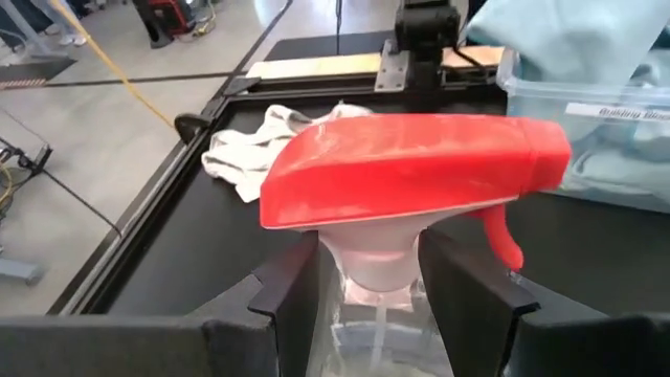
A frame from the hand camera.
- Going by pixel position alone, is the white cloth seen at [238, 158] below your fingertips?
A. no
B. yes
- A
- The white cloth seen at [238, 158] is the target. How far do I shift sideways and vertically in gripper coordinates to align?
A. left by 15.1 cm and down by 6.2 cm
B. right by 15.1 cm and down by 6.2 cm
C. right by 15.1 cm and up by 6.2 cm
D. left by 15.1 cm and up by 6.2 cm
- A
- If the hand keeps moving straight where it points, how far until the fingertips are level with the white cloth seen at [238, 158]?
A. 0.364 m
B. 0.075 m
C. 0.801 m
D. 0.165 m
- A
